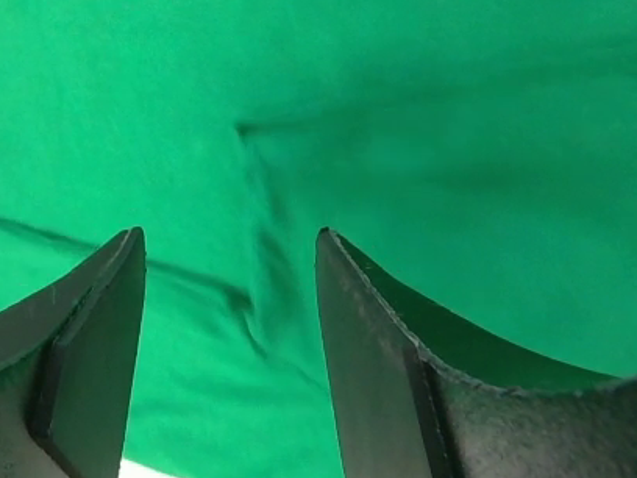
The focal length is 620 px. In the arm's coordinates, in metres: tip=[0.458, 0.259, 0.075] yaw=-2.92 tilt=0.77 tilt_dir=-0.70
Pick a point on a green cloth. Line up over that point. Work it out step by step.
Green cloth: pixel (36, 21)
Where the gripper would land: (315, 185)
Error right in the image ≈ -0.112 m
Error up in the image ≈ 0.047 m
Image right, in the arm's axes = (cos(yaw), sin(yaw)) = (cos(-2.92), sin(-2.92)) = (-0.976, -0.220)
Image up, in the arm's axes = (-sin(yaw), cos(yaw)) = (0.220, -0.976)
Move = error right · image right + error up · image up = -0.112 · (-0.976, -0.220) + 0.047 · (0.220, -0.976) = (0.120, -0.021) m
Target = tip + move = (0.458, 0.259) + (0.120, -0.021) = (0.578, 0.238) m
Distance to move = √(0.120² + (-0.021)²) = 0.122 m
Lined up already (within 0.02 m)? 0.122 ≥ 0.02, so no
